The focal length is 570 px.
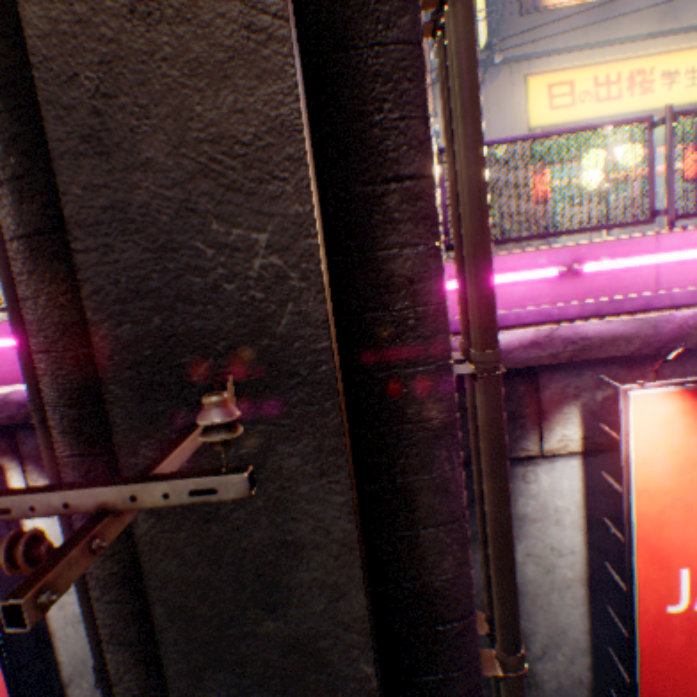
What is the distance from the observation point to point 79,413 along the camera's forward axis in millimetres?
4046

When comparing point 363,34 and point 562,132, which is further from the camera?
point 562,132

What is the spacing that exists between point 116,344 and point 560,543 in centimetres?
537

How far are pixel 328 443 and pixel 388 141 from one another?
194 centimetres

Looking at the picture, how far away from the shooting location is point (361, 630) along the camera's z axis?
3788 millimetres

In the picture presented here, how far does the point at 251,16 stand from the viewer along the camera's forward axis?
10.6 ft

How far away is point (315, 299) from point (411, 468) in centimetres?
142

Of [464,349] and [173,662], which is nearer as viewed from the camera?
[173,662]

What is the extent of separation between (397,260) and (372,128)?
826mm

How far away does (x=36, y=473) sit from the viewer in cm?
662

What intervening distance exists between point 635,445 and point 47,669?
7.63m

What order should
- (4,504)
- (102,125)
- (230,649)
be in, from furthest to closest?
(230,649) > (102,125) > (4,504)

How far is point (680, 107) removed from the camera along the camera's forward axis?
52.5ft

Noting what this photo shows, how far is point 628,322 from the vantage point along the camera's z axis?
5.86 meters

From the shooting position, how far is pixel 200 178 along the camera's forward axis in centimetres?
337

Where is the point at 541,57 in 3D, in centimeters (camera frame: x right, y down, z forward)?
(509, -768, 1580)

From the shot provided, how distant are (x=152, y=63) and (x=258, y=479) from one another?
2552 millimetres

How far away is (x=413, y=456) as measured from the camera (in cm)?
398

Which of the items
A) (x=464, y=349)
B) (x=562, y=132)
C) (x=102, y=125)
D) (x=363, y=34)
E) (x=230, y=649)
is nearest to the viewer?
(x=102, y=125)

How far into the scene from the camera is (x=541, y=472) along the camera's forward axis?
20.9 ft

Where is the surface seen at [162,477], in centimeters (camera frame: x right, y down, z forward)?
(-64, 45, 190)

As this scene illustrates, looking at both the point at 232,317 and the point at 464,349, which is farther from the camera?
the point at 464,349

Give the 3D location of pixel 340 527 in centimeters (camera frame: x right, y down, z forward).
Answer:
(-6, 118, 368)
